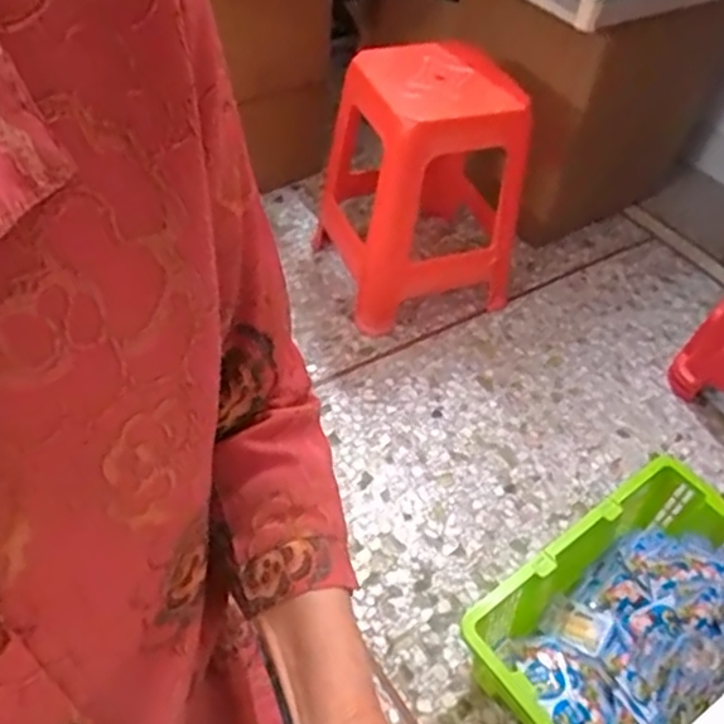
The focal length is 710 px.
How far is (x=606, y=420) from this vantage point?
1.350 metres

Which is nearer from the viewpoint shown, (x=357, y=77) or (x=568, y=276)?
(x=357, y=77)

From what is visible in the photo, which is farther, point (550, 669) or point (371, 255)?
point (371, 255)

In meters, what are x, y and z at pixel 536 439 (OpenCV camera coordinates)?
(0.324, 0.144, 1.323)

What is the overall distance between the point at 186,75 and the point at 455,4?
1.561 metres

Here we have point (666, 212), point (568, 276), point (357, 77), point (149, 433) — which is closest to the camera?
point (149, 433)

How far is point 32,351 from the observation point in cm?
23.3

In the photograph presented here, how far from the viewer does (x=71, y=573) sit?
10.34 inches

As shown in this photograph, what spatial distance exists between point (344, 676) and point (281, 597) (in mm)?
50

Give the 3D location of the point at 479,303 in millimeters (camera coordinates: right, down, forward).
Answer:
(249, -124, 1505)

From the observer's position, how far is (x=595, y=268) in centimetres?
157.9

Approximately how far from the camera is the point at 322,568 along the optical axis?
34.1 centimetres

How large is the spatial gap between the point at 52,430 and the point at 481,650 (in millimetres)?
787

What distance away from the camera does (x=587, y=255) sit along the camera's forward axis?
163.2 cm

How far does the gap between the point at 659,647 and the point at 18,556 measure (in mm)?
967

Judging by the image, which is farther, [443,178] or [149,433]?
[443,178]

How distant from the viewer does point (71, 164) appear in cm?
22.1

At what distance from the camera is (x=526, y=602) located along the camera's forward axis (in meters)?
1.055

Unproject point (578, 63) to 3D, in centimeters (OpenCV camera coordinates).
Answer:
(42.5, -58.7, 140.3)

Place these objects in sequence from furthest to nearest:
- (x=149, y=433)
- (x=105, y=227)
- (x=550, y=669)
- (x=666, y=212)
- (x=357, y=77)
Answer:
(x=666, y=212), (x=357, y=77), (x=550, y=669), (x=149, y=433), (x=105, y=227)

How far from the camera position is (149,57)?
0.229 metres

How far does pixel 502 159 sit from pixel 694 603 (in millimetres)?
816

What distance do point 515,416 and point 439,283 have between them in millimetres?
332
